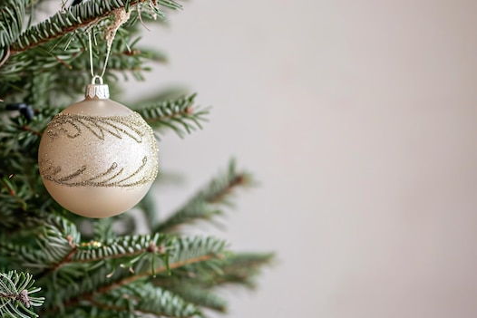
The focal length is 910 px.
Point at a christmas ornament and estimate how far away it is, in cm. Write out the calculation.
Position in the image: (98, 157)
Edge pixels: (96, 216), (102, 81)
Span in the image = sqrt((102 - 96)^2 + (216 - 81)^2) = 135 px
Physical span: about 9.1 cm
Distance = focal length * physical span / span in the image = 910 * 9.1 / 135 = 61.3 cm
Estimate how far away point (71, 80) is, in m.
0.774
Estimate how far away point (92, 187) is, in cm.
60.7
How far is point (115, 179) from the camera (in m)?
0.607
